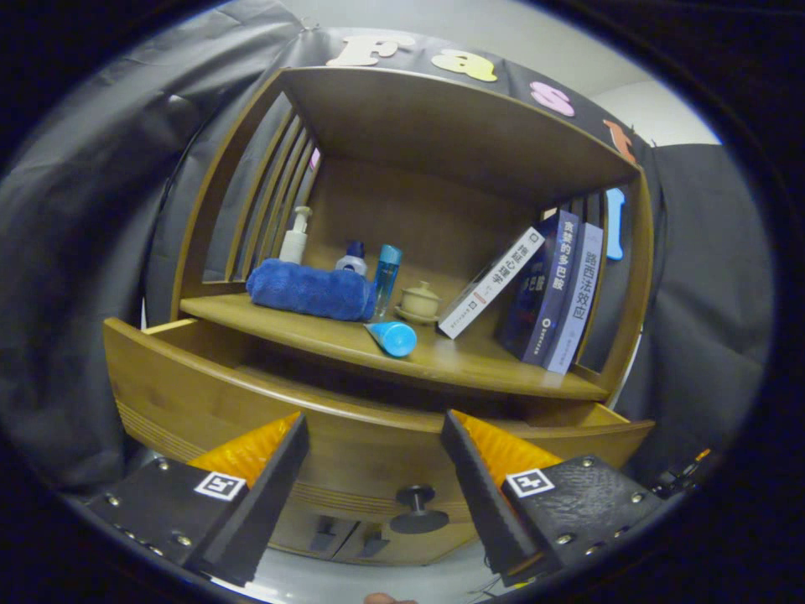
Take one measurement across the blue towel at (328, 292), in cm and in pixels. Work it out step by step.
True size ≈ 16.9 cm
Opposite edges: (246, 279), (375, 300)
Apparent size = √((375 - 246)² + (300 - 279)²) = 131 px
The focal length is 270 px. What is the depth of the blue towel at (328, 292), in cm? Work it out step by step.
Depth = focal length × true size / apparent size = 270 × 16.9 / 131 = 34.8 cm
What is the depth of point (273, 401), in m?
0.14
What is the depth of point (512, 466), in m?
0.08
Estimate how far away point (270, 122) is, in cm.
49.9
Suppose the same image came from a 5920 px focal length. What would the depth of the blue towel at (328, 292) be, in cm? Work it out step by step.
Depth = focal length × true size / apparent size = 5920 × 16.9 / 131 = 763.7 cm
